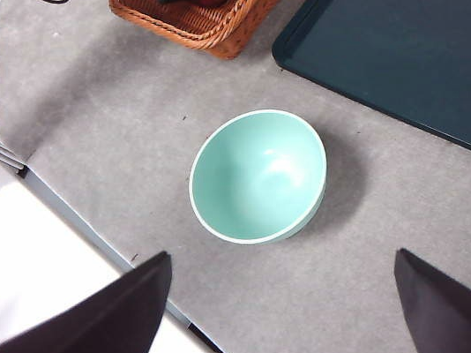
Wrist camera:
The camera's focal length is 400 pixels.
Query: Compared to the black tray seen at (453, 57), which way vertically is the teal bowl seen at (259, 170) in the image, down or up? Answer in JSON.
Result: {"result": "down"}
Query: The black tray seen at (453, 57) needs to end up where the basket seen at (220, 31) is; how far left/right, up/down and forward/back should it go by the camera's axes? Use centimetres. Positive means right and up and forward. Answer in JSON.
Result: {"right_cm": -22.5, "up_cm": 3.4, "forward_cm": 2.7}
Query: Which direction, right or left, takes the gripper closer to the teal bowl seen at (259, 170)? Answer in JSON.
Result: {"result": "left"}
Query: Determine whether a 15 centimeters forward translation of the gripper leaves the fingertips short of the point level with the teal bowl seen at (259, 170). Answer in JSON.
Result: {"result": true}
